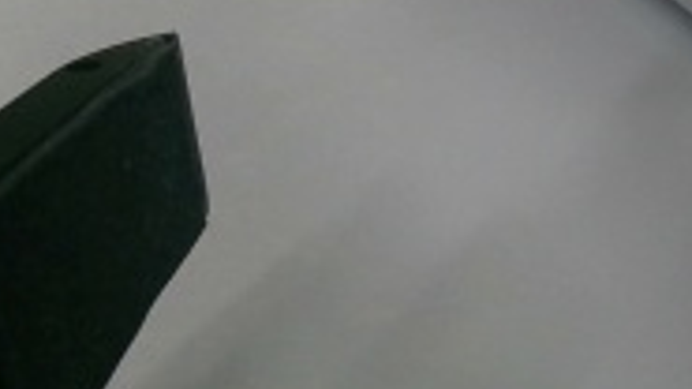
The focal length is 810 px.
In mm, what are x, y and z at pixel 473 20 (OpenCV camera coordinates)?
(24, -33, 152)

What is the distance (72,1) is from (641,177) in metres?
0.107

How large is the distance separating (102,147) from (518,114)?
0.262 ft

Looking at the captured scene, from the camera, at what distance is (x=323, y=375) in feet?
0.416

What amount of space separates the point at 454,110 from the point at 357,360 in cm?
4.6

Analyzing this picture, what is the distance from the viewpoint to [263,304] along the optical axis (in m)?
0.132

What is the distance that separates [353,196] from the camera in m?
0.138

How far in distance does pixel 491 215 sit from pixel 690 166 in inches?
1.49

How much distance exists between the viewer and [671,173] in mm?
138

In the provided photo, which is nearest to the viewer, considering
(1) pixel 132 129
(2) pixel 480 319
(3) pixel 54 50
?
(1) pixel 132 129

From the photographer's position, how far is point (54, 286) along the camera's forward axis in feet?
0.265

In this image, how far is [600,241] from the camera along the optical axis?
0.133 metres

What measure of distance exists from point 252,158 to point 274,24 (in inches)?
1.09

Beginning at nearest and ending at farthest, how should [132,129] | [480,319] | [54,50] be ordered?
[132,129], [480,319], [54,50]

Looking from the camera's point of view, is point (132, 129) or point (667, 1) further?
point (667, 1)

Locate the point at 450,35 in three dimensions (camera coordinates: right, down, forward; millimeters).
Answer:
(20, -30, 151)

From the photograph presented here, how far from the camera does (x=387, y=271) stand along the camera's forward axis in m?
0.133

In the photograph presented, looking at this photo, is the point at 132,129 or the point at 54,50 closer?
the point at 132,129

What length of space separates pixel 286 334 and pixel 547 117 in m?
0.058

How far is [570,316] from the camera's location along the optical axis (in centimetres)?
12.8

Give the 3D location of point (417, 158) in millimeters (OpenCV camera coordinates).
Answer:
(12, -6, 141)

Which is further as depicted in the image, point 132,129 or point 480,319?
point 480,319

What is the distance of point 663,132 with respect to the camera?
0.463ft
